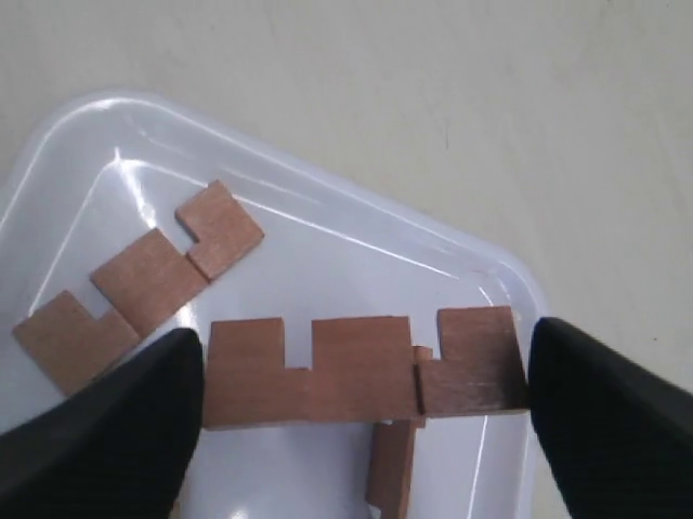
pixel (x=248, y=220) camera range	18.6 cm
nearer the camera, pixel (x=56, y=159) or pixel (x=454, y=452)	Pixel (x=56, y=159)
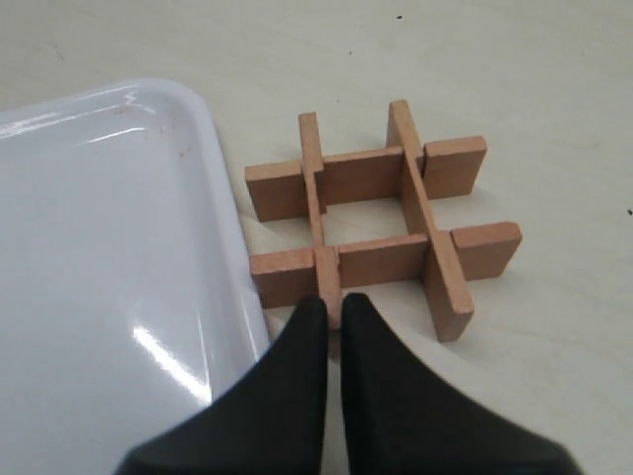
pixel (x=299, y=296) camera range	14.7 cm
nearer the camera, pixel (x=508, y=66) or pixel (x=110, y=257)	Pixel (x=110, y=257)
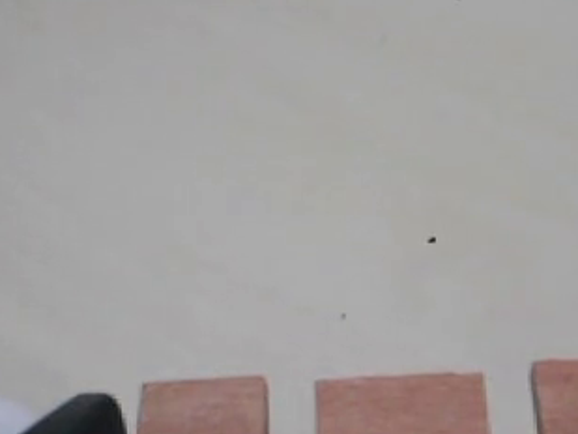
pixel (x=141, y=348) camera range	21.9 cm
